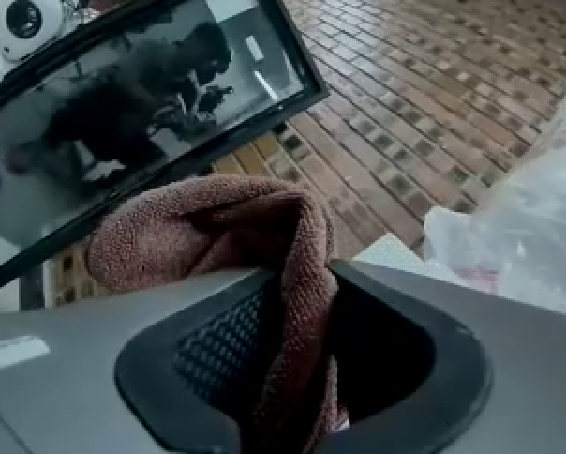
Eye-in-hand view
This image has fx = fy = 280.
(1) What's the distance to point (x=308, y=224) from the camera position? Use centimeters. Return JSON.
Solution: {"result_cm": 10.0}
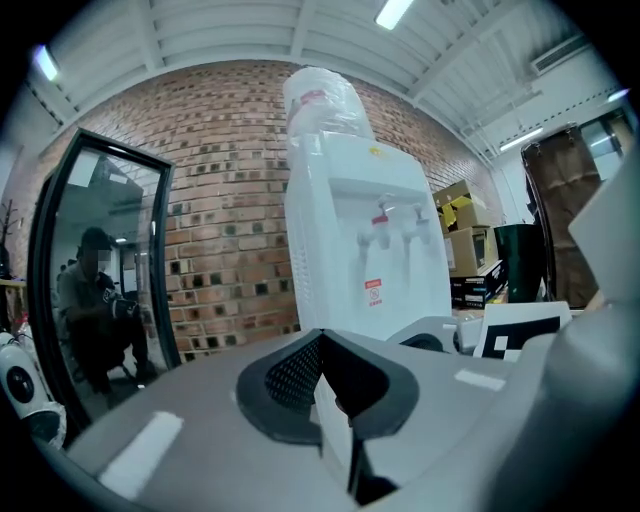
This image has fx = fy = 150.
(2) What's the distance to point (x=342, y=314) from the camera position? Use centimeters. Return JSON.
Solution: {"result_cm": 18.4}
